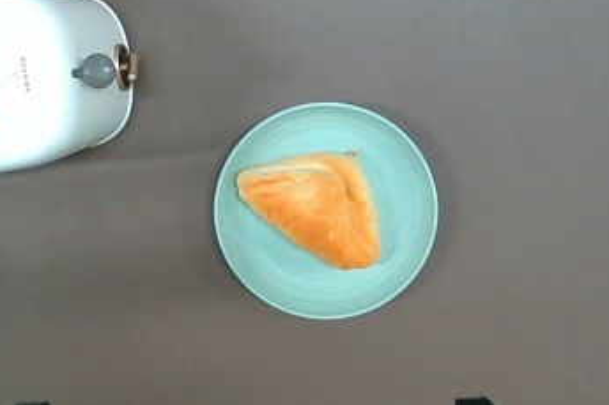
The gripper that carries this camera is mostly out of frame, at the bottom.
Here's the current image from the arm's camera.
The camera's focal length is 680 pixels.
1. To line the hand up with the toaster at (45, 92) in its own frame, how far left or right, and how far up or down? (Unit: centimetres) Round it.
Shift 17 cm to the left and 6 cm up.
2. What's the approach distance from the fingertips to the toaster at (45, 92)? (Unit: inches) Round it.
12 in more.
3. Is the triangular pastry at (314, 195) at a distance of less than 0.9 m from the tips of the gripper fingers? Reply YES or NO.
YES
